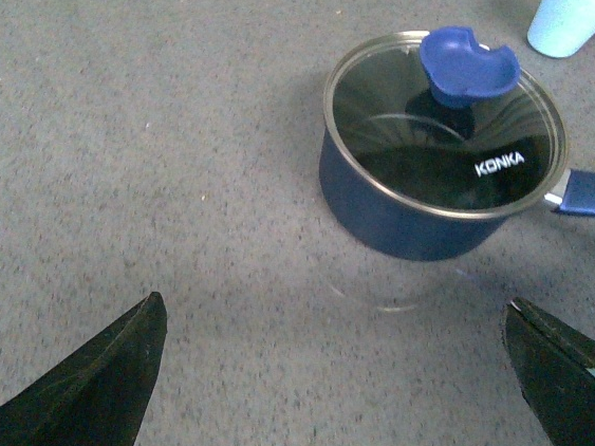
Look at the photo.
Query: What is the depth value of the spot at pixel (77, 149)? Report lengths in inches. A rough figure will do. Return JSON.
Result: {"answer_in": 14}
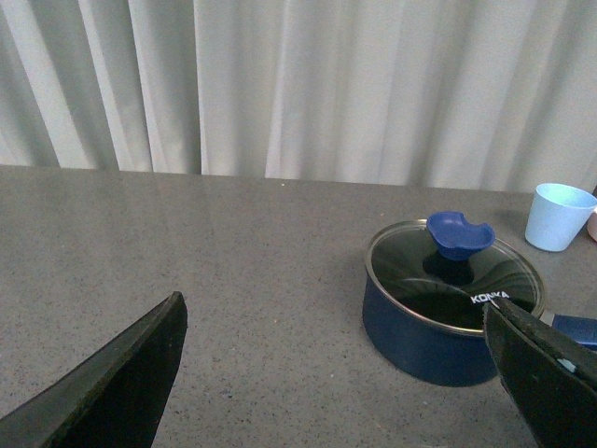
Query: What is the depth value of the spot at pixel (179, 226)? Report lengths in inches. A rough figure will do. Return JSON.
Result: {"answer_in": 23}
